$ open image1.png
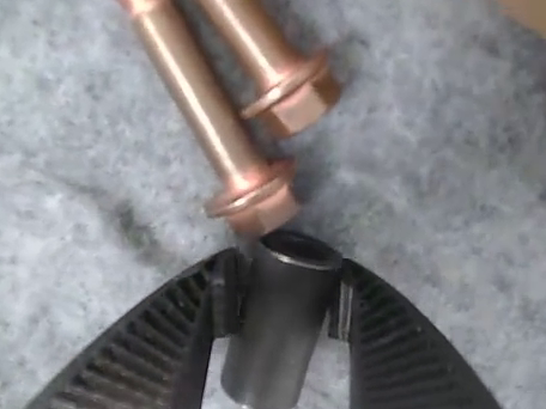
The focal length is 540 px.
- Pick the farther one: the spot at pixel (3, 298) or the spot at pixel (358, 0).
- The farther one is the spot at pixel (3, 298).
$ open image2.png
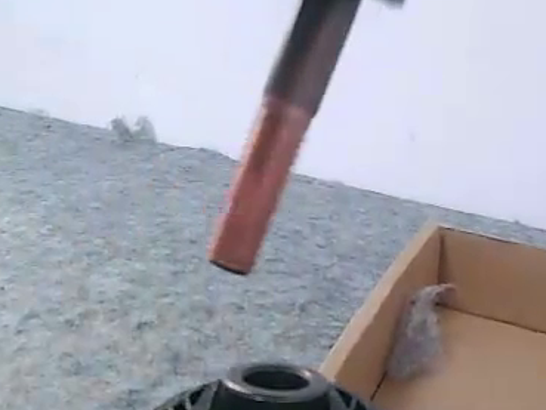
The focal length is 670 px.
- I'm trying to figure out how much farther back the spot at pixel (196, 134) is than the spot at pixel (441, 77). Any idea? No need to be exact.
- 10cm, approximately.
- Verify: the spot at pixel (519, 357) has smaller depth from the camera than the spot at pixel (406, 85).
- Yes
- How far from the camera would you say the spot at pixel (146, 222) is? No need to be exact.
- Estimated at 41cm.
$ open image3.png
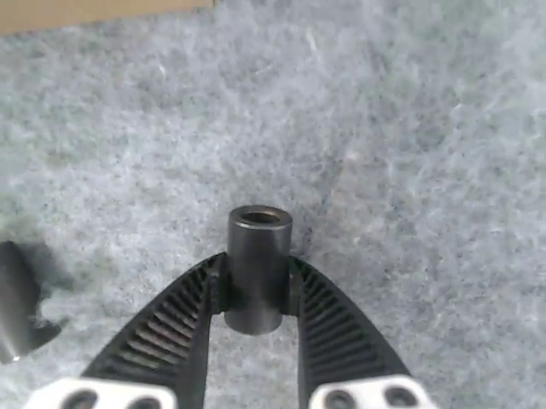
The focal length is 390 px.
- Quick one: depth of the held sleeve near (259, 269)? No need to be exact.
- Its depth is about 11cm.
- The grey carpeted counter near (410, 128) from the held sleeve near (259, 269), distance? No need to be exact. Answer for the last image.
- Somewhere around 7cm.
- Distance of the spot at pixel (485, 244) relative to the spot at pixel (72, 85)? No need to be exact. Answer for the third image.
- It's about 14cm.
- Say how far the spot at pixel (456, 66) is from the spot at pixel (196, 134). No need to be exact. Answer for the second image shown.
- My estimate is 21cm.
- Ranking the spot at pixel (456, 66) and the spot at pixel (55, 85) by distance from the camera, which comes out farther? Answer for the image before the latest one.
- The spot at pixel (55, 85), by depth.
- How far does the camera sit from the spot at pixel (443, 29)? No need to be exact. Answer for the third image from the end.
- Around 11cm.
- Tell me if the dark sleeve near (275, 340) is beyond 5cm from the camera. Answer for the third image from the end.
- Yes
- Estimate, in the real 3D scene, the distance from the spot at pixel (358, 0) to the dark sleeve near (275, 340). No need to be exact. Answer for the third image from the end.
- Approximately 8cm.
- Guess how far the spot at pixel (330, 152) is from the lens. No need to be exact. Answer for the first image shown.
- 12cm, roughly.
